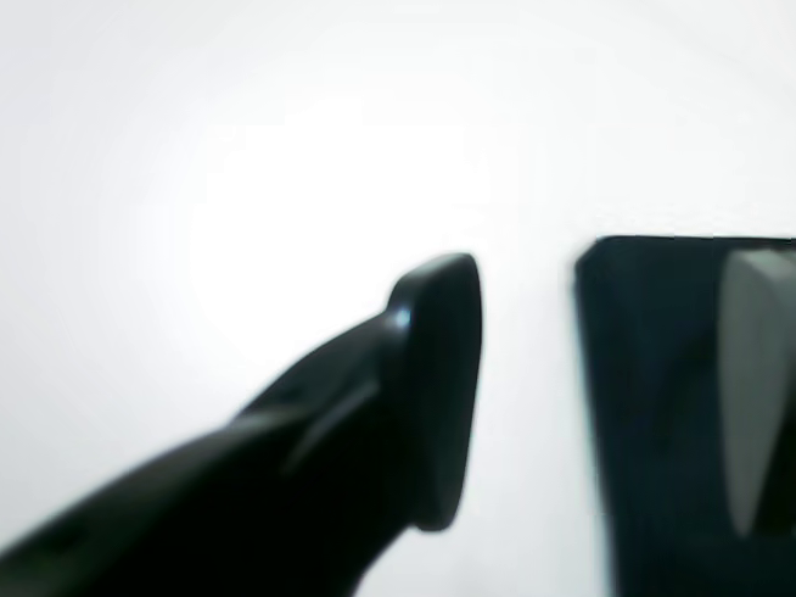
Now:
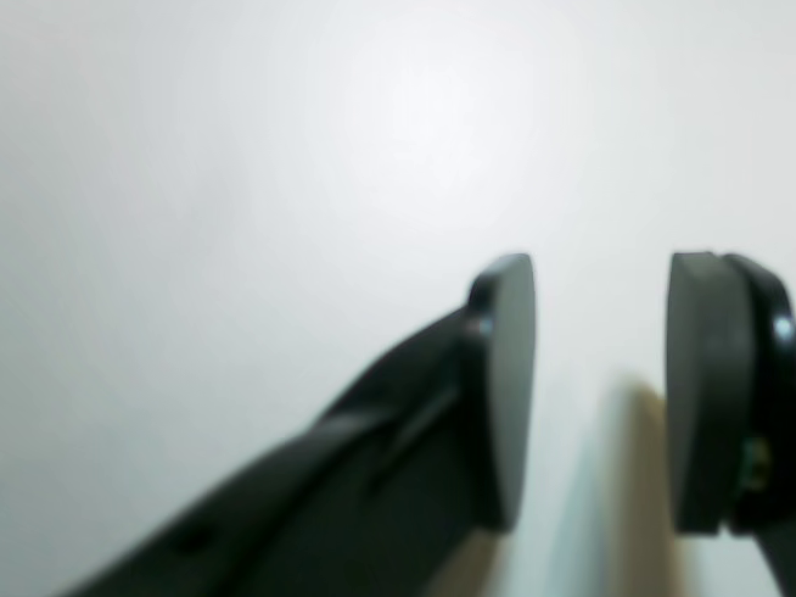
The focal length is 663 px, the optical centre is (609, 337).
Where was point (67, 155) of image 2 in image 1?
out of view
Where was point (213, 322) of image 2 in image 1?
out of view
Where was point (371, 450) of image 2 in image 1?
on the gripper
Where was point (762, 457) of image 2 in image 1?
on the gripper
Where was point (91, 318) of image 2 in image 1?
out of view
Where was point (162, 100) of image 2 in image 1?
out of view
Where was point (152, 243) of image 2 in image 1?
out of view
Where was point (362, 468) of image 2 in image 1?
on the gripper
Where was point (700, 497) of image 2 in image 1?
on the gripper
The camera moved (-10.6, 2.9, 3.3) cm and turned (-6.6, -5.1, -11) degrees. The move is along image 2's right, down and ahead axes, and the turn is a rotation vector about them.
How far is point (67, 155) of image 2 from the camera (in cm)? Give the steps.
Same point in image 1: out of view, so can't triangulate
Depth by eye ≈ 13.1 cm
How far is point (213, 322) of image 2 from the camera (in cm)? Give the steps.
Same point in image 1: out of view, so can't triangulate
Depth by eye ≈ 13.0 cm
